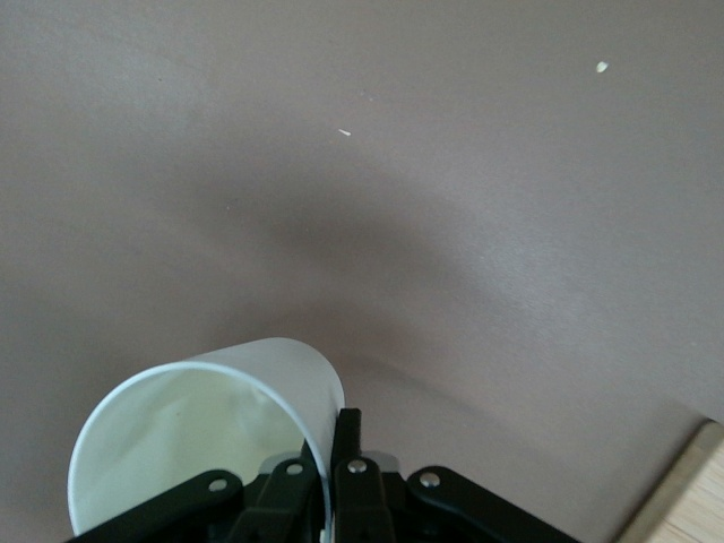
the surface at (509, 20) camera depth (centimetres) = 20.5
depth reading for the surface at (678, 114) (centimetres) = 20.0
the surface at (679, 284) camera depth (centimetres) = 20.4
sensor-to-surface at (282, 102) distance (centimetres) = 22.0
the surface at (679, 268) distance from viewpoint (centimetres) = 20.4
